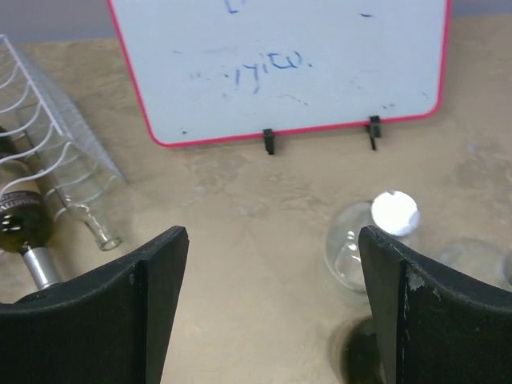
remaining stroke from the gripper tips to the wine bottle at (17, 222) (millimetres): 172
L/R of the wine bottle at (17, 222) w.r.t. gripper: left
